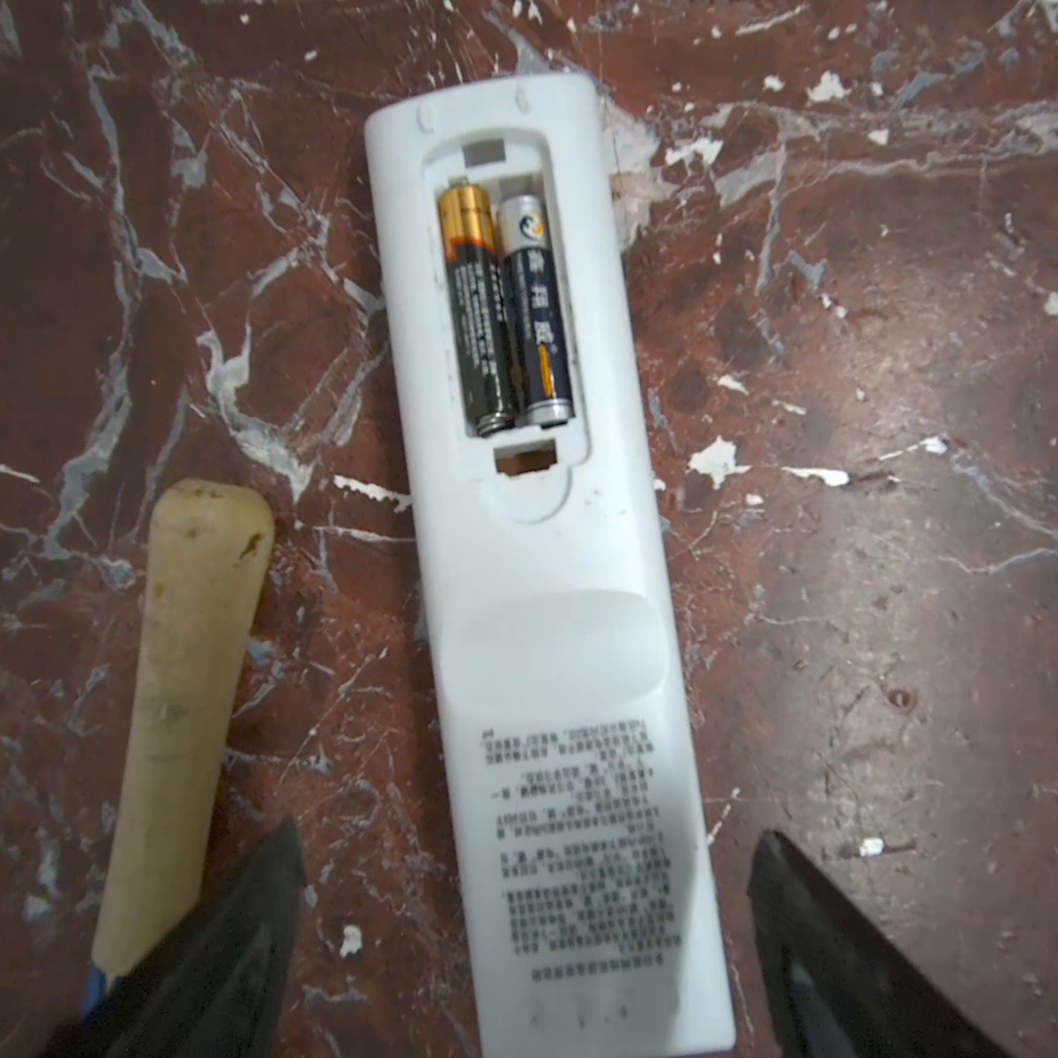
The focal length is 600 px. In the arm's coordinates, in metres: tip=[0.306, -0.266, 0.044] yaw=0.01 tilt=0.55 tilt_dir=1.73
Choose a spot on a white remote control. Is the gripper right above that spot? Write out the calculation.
White remote control: pixel (542, 596)
Where the gripper would land: (527, 824)
Error right in the image ~ 0.003 m
Error up in the image ~ 0.040 m
Image right, in the arm's axes = (cos(yaw), sin(yaw)) = (cos(0.01), sin(0.01)) = (1.000, 0.010)
Image up, in the arm's axes = (-sin(yaw), cos(yaw)) = (-0.010, 1.000)
Move = error right * image right + error up * image up = 0.003 * (1.000, 0.010) + 0.040 * (-0.010, 1.000) = (0.003, 0.040) m
Target = tip + move = (0.306, -0.266) + (0.003, 0.040) = (0.309, -0.226) m
Distance to move = sqrt(0.003**2 + 0.040**2) = 0.040 m
Lined up (within 0.02 m)? 0.040 >= 0.02, so no
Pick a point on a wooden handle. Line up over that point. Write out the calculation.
Wooden handle: pixel (194, 697)
Where the gripper would land: (527, 824)
Error right in the image ~ -0.065 m
Error up in the image ~ 0.022 m
Image right, in the arm's axes = (cos(yaw), sin(yaw)) = (cos(0.01), sin(0.01)) = (1.000, 0.010)
Image up, in the arm's axes = (-sin(yaw), cos(yaw)) = (-0.010, 1.000)
Move = error right * image right + error up * image up = -0.065 * (1.000, 0.010) + 0.022 * (-0.010, 1.000) = (-0.065, 0.021) m
Target = tip + move = (0.306, -0.266) + (-0.065, 0.021) = (0.241, -0.245) m
Distance to move = sqrt((-0.065)**2 + 0.021**2) = 0.068 m
Already lined up (within 0.02 m)? 0.068 >= 0.02, so no
